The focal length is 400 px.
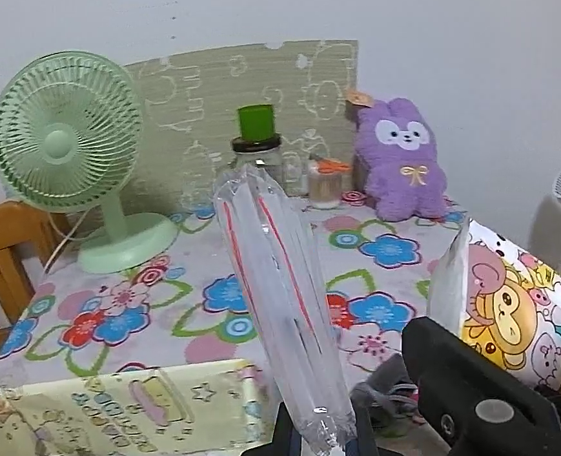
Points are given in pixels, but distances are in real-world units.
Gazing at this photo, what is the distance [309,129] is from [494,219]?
456mm

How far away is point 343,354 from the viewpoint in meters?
0.353

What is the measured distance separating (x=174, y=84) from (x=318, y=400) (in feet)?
2.104

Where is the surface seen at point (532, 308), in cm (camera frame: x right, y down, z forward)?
(7.0, 2.0, 9.3)

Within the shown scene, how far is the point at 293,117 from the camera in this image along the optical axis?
2.219 feet

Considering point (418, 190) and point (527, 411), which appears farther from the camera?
point (418, 190)

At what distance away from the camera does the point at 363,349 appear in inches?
14.03

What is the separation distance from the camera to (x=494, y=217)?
0.791 m

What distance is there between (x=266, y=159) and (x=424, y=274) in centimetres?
26.7

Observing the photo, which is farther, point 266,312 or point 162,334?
point 162,334

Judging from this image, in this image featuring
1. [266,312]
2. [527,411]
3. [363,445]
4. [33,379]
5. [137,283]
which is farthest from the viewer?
[137,283]

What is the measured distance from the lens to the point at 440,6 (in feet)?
1.973

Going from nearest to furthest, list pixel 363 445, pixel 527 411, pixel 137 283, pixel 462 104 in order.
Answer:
pixel 527 411, pixel 363 445, pixel 137 283, pixel 462 104

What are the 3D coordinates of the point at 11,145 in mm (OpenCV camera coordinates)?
(-337, -124, 413)

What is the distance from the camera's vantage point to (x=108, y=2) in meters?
0.548

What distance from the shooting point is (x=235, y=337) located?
392mm

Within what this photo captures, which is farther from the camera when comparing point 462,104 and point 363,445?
point 462,104

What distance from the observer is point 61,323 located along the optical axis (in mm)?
446

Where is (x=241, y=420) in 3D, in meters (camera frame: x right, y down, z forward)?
(-0.028, 0.124, 0.237)

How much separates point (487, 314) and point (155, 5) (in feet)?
2.211

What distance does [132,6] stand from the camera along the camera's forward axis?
559mm

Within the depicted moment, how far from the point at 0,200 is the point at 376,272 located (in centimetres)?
70.8

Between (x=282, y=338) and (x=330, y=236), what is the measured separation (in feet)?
1.541
